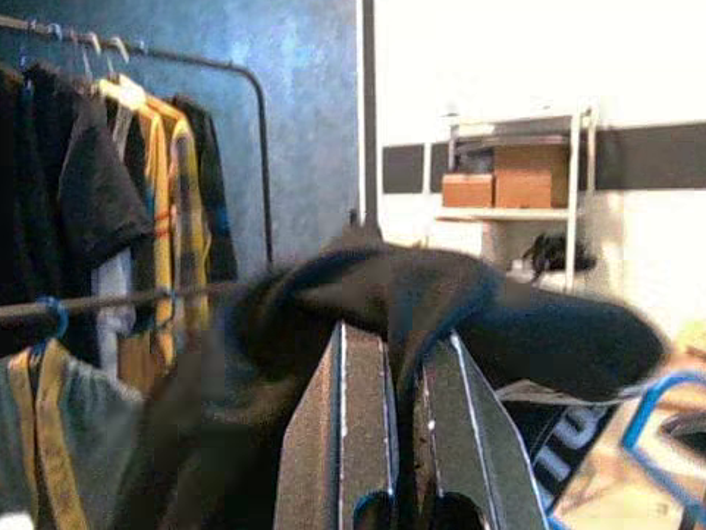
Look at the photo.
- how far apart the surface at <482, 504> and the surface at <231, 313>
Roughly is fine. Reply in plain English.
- The surface at <482, 504> and the surface at <231, 313> sit about 7 centimeters from each other.
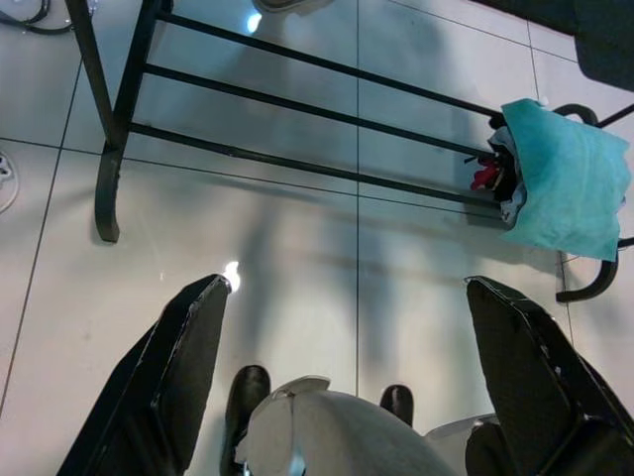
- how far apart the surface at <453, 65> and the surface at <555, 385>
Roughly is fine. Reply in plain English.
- The surface at <453, 65> and the surface at <555, 385> sit about 99 centimeters from each other.
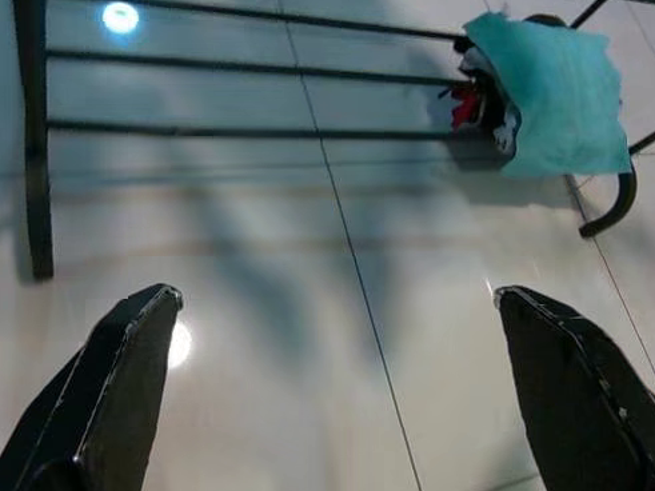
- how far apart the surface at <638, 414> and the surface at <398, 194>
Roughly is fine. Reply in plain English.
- The surface at <638, 414> and the surface at <398, 194> sit about 85 centimeters from each other.
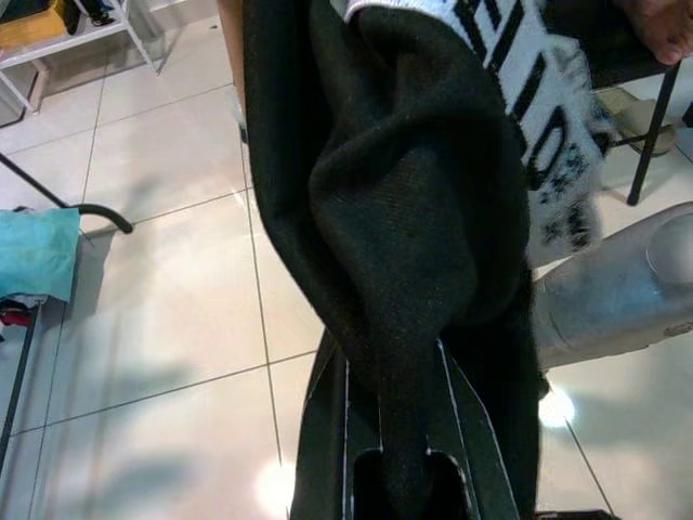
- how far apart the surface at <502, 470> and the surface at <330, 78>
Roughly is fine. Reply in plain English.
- The surface at <502, 470> and the surface at <330, 78> sit about 8 centimeters from each other.
